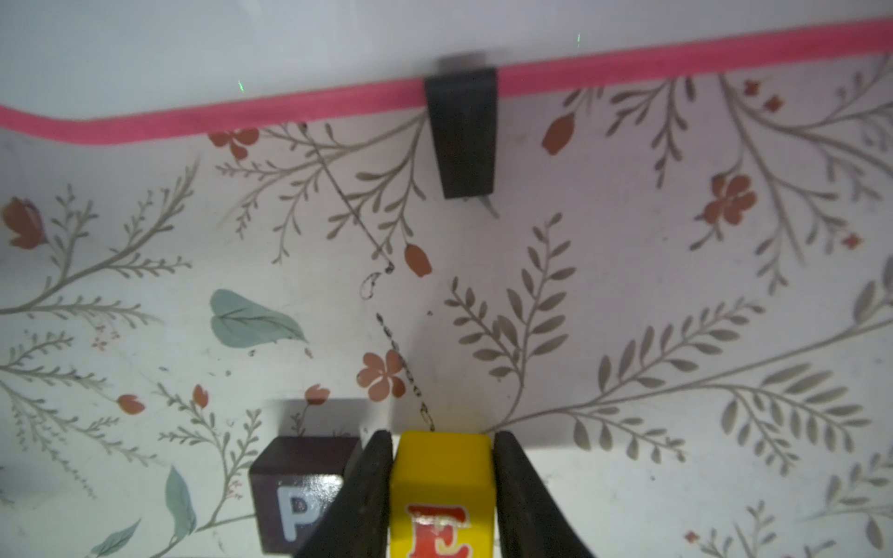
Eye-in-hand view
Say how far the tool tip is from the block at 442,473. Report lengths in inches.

About 0.4 in.

